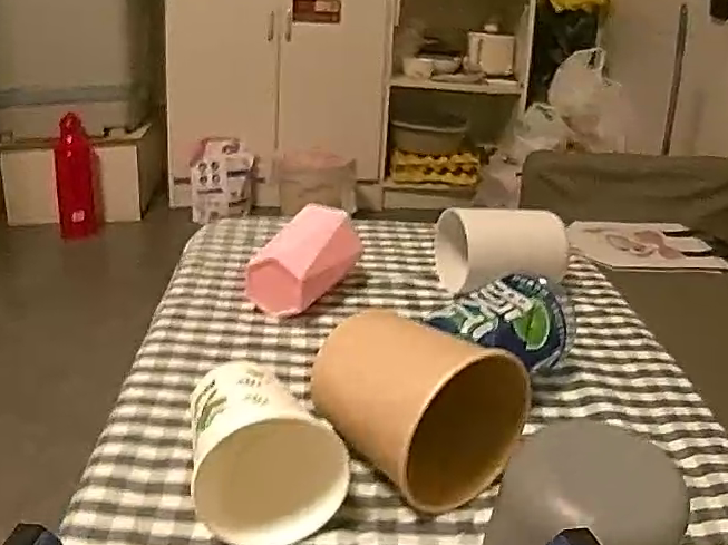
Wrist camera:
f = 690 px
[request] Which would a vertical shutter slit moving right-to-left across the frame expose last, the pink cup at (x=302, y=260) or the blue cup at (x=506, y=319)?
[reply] the pink cup
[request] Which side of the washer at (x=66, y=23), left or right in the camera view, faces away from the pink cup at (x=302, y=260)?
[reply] left
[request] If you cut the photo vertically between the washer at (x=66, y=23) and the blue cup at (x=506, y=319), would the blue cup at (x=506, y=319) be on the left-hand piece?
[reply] no
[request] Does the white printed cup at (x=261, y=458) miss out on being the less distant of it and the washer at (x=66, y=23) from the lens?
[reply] no
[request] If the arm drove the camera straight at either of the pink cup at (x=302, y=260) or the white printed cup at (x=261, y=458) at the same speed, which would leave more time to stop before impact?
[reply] the pink cup
